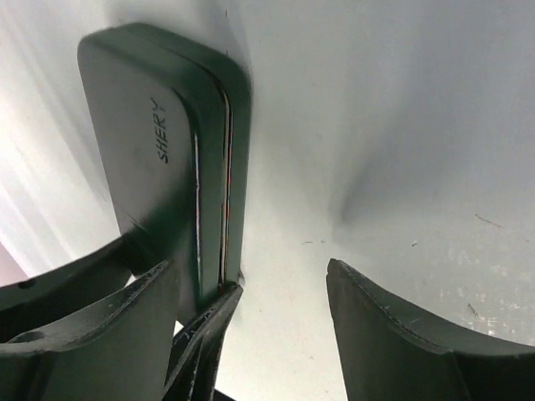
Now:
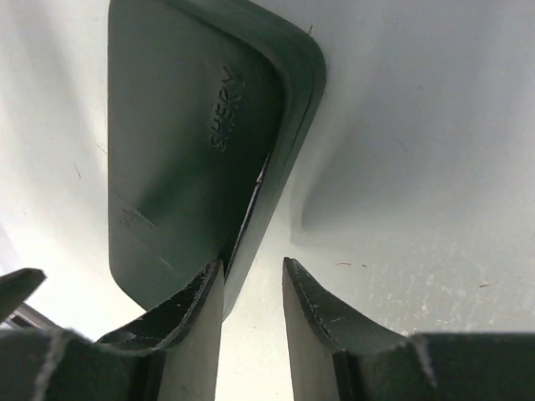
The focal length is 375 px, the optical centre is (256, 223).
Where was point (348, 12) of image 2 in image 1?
[249, 35]
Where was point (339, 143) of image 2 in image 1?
[274, 139]
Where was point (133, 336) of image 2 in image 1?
on the gripper
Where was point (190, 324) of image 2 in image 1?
on the gripper
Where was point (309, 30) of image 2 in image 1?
[226, 54]
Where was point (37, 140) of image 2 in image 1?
[72, 175]
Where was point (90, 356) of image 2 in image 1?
on the gripper
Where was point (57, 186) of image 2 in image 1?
[94, 211]
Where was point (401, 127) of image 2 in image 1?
[312, 117]
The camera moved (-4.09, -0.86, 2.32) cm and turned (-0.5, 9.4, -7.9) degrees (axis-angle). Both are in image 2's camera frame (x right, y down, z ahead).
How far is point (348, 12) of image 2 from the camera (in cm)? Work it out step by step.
Match in image 1: (249, 35)
Lens distortion: small
Without the rotation = (249, 35) rotated by (0.5, -9.4, 7.9) degrees = (214, 25)
Shift in x = 214 - 348 = -134 px
Pixels from centre = 214 - 256 = -42 px
Depth = (focal length * move right - pixels from centre * move ahead) / shift = (375 * (-4.09) - (-42) * 2.32) / (-134) = (-1533.75 - (-97.44)) / (-134) = -1436.31 / (-134) = 10.7 cm
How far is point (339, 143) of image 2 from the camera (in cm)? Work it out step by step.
Match in image 1: (274, 139)
Lens distortion: small
Without the rotation = (274, 139) rotated by (0.5, -9.4, 7.9) degrees = (224, 134)
Shift in x = 224 - 339 = -115 px
Pixels from centre = 224 - 256 = -32 px
Depth = (focal length * move right - pixels from centre * move ahead) / shift = (375 * (-4.09) - (-32) * 2.32) / (-115) = (-1533.75 - (-74.24)) / (-115) = -1459.51 / (-115) = 12.7 cm
